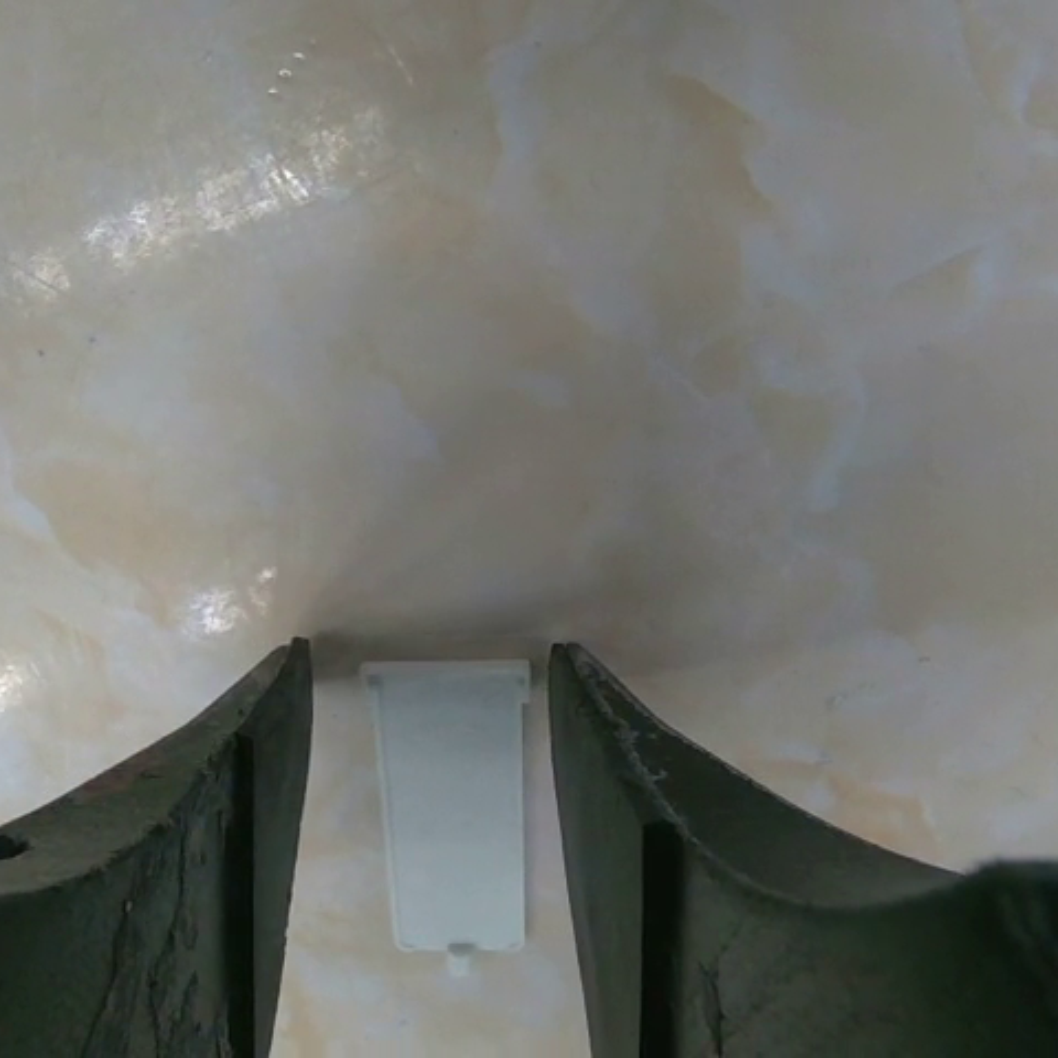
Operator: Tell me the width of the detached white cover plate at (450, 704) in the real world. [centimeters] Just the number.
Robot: 2.4
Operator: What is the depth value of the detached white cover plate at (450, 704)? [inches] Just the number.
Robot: 6.1
